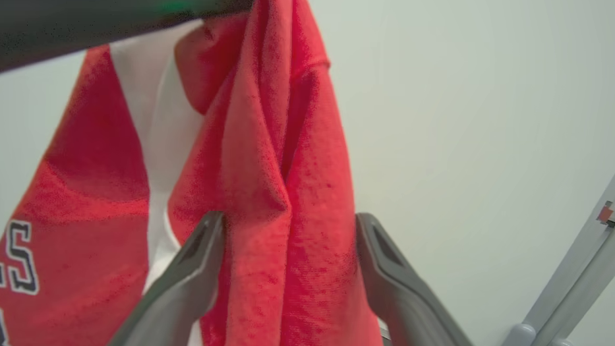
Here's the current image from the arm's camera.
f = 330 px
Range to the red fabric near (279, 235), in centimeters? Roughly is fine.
roughly 9 cm
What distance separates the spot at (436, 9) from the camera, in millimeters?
roughly 569 mm
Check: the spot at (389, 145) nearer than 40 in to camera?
yes
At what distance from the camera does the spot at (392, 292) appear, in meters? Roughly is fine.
roughly 0.08 m
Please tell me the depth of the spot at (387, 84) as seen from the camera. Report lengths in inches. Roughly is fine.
roughly 24 in
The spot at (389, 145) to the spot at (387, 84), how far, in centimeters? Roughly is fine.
roughly 11 cm
